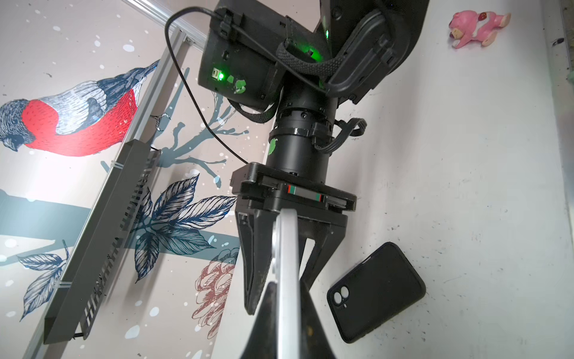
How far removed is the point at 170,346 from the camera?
602 mm

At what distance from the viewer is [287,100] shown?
0.17 m

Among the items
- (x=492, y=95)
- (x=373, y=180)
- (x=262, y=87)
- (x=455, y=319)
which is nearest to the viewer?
(x=262, y=87)

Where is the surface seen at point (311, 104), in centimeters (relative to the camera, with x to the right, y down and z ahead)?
(2.1, -5.4, 16.8)

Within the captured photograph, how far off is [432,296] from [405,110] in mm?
270

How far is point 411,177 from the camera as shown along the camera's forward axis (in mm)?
310

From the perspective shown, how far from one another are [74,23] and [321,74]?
78.3 cm

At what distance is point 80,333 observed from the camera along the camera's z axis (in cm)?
40.9

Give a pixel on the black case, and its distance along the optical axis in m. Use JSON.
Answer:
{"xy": [376, 292], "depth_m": 0.296}

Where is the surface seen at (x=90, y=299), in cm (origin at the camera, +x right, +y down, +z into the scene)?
(-39.9, 23.8, 41.2)

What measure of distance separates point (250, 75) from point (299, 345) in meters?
0.16

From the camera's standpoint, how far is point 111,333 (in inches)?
21.16

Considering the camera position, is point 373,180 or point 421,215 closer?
point 421,215

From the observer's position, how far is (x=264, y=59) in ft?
0.51

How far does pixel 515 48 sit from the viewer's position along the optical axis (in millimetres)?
256

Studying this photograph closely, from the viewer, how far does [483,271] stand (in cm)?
21.6

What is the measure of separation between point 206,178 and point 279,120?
59.4 centimetres

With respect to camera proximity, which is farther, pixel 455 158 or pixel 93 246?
pixel 93 246
